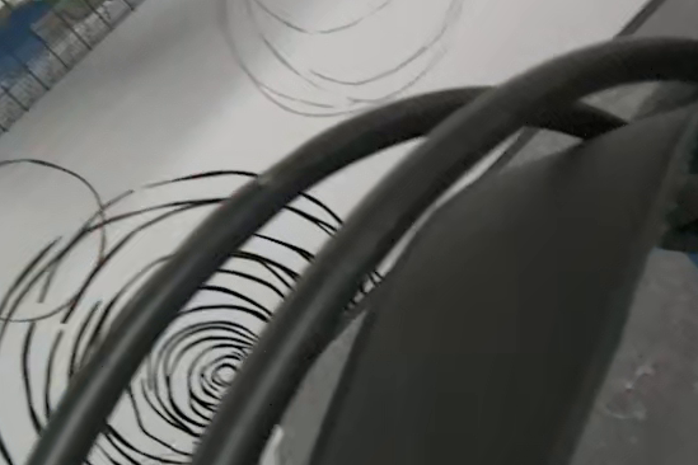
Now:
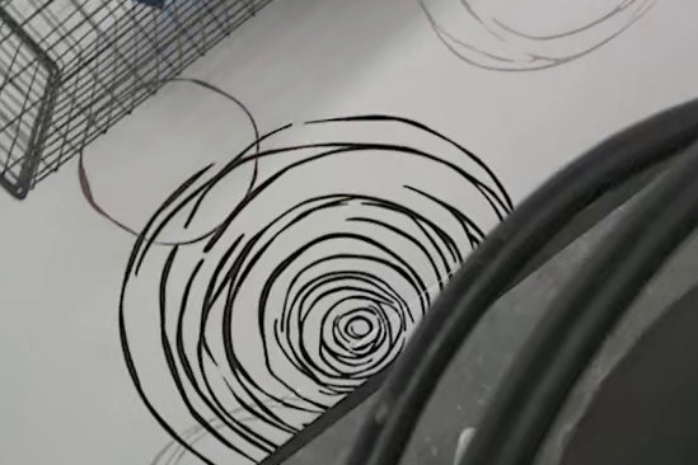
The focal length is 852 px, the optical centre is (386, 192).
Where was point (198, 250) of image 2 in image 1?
[56, 322]
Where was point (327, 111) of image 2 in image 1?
[166, 173]
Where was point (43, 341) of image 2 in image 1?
out of view
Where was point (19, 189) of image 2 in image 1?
out of view
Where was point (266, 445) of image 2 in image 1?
out of view
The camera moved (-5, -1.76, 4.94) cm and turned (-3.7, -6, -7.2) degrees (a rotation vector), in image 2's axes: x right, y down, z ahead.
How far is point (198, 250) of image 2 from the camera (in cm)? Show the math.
In image 1: (56, 322)
Lens distortion: small, but non-square pixels can throw off triangulation
Estimated depth ≈ 61.5 cm
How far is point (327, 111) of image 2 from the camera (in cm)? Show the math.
In image 1: (166, 173)
Lens distortion: small
Without the rotation = (166, 173) rotated by (3.7, 6, 7.2) degrees = (265, 97)
Shift in x = 265 - 327 = -62 px
Pixels from centre = 265 - 386 = -121 px
Depth = (focal length × move right - pixels from centre × move ahead) / shift = (852 × (-5) - (-121) × 4.94) / (-62) = (-4260 - (-597.74)) / (-62) = -3662.26 / (-62) = 59.1 cm
